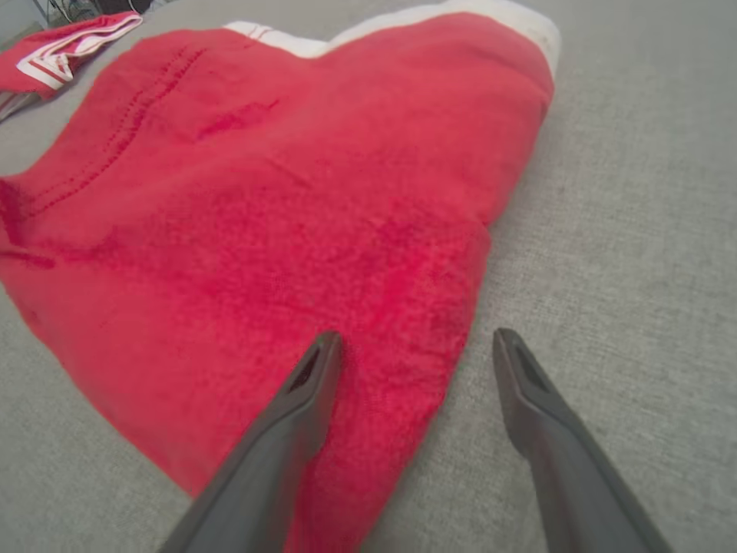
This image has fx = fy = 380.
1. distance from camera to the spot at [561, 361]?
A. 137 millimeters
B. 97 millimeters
B.
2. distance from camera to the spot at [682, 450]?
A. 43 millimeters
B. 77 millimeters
B.
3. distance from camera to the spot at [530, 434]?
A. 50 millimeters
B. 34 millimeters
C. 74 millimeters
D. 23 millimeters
C.
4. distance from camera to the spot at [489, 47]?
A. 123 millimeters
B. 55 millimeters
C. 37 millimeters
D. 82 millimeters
A.
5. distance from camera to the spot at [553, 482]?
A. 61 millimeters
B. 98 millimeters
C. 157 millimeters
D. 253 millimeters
A.
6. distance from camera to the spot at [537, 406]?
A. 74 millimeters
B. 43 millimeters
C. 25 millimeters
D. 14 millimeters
A.
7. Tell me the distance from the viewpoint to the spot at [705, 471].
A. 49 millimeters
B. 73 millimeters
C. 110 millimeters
B.
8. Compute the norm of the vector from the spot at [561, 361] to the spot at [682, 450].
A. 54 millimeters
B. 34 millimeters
B.
